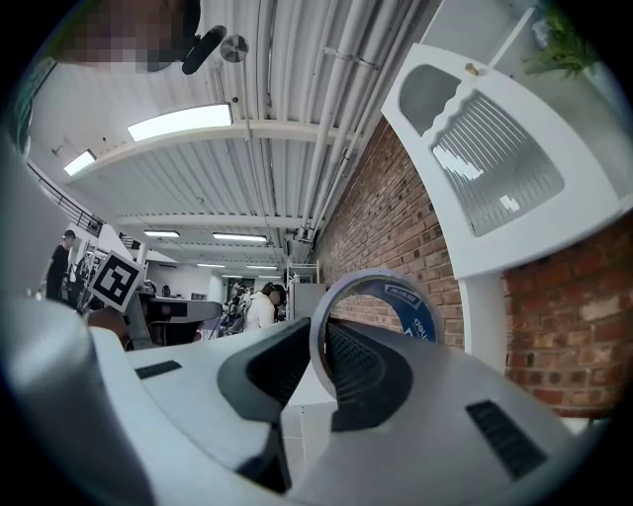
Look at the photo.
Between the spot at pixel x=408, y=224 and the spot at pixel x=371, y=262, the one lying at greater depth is the spot at pixel x=371, y=262.
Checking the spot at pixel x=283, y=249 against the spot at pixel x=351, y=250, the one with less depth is the spot at pixel x=351, y=250.
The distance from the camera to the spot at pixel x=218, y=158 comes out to 1.71 m.
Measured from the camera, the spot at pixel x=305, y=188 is 2.43 m away.
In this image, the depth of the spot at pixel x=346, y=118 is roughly 0.98 m.
